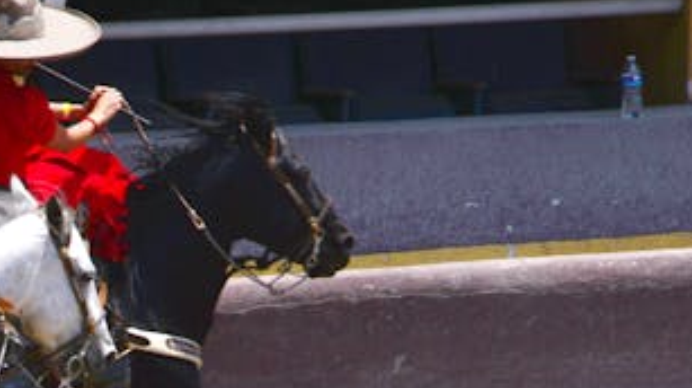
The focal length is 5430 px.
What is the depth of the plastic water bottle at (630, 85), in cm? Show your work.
Endpoints: (631, 53), (631, 117)
True size: about 30.1 cm
Size in pixels = 117 - 53 = 64 px
Distance = focal length * true size / size in pixels = 5430 * 30.1 / 64 = 2553.8 cm
